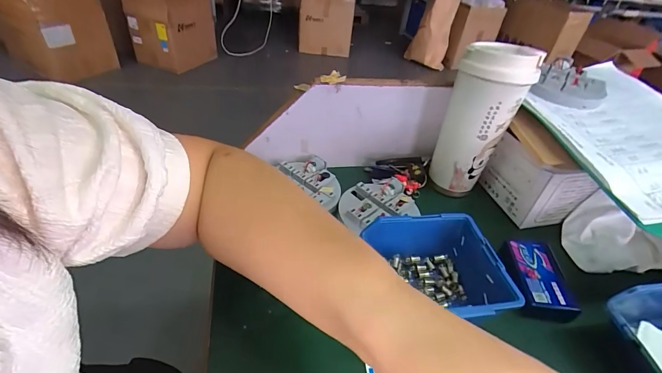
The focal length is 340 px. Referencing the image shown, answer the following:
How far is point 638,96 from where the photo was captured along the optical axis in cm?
46.5

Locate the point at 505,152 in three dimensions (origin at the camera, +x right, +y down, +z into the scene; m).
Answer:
(0.236, -0.046, 0.457)

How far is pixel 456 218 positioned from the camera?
1.193 ft

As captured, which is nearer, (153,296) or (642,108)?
(642,108)

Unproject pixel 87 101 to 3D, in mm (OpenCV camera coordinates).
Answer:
(-157, -55, 218)

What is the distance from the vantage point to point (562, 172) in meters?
0.387

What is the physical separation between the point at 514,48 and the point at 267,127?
12.49 inches

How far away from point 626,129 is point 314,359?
17.27 inches

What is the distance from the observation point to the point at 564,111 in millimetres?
423

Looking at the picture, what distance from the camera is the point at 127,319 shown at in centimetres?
120.4

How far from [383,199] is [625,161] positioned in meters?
0.259

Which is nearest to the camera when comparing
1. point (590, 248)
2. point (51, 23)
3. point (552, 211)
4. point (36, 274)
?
point (36, 274)

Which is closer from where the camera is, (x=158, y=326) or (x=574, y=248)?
(x=574, y=248)

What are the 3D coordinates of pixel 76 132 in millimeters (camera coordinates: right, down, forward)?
(-154, -32, 204)

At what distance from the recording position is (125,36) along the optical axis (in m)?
2.128

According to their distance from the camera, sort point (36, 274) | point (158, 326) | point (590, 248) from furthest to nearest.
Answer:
point (158, 326), point (590, 248), point (36, 274)

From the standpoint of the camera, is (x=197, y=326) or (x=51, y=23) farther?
(x=51, y=23)

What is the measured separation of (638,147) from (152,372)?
0.650 metres

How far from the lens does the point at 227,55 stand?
2.535m

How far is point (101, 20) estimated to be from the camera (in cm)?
196.4

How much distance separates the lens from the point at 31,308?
175 mm

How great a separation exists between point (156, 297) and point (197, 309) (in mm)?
152

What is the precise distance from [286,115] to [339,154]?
0.106m
